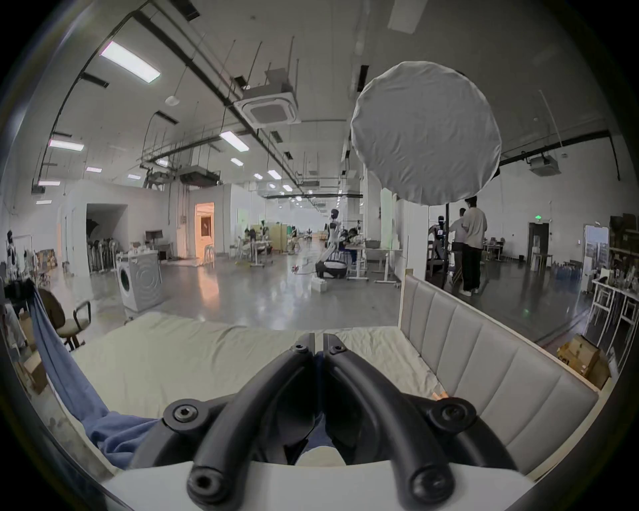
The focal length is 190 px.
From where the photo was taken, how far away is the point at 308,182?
7513mm

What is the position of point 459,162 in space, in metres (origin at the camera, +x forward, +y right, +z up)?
(0.706, 0.706, 0.469)

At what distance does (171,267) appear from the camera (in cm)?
489.3

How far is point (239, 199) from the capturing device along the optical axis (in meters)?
7.093

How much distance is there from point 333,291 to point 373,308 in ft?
3.107

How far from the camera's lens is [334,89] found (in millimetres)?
3985

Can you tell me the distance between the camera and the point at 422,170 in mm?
877

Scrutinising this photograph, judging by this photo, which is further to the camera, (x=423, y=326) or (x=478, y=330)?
(x=423, y=326)

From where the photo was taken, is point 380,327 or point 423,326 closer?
point 423,326

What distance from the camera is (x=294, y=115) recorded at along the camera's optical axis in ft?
9.462

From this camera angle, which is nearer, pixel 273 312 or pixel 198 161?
pixel 273 312

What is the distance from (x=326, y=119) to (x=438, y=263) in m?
5.902

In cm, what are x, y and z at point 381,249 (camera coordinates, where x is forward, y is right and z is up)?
(377.4, 128.1, 13.1)

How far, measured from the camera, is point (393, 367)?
28.65 inches

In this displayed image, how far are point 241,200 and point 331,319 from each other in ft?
21.991

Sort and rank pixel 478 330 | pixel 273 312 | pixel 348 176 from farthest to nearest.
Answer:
pixel 348 176 > pixel 273 312 > pixel 478 330

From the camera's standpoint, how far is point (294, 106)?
261.0 cm

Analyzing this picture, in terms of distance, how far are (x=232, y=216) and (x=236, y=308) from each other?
5.351 metres

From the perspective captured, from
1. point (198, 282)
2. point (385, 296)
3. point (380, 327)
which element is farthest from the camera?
point (198, 282)

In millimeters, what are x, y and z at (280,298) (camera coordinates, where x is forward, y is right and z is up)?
(2984, -634, -699)

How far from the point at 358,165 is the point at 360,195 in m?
1.217

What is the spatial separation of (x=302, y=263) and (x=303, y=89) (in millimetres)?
5328

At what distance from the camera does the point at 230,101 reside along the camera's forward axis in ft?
8.354
